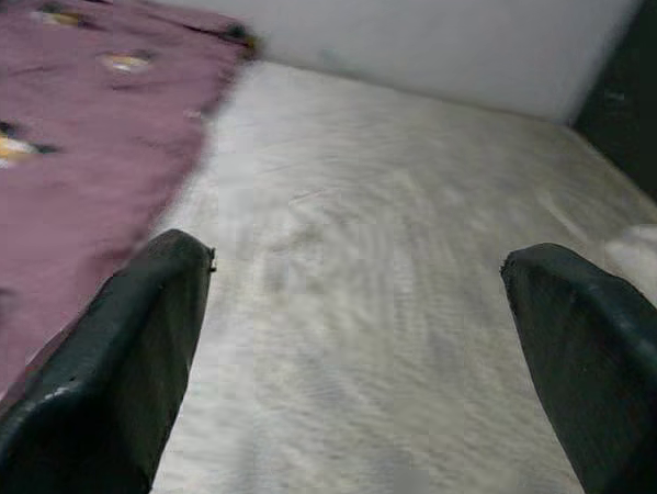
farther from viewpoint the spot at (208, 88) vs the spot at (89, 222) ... spot at (208, 88)
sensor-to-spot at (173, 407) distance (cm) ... 8.1
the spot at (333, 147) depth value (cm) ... 96.6
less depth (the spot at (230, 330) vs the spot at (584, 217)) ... spot at (230, 330)
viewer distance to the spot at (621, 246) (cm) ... 82.7
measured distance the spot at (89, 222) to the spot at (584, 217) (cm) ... 94.2
